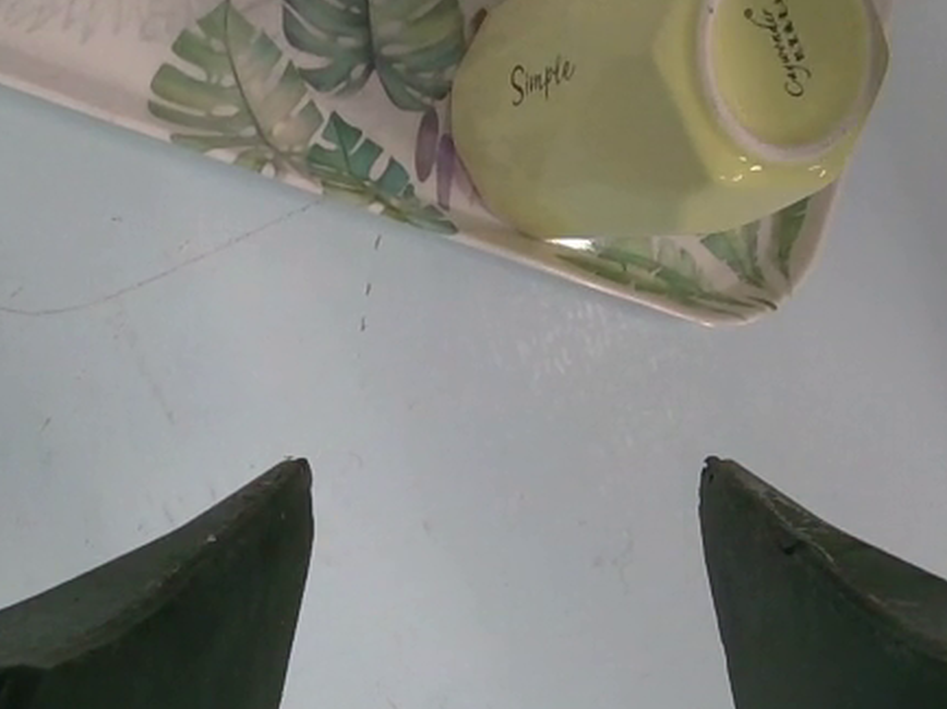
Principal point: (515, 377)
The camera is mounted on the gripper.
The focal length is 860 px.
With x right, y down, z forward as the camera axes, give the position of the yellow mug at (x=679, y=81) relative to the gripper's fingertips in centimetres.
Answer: (3.6, -8.0, 2.9)
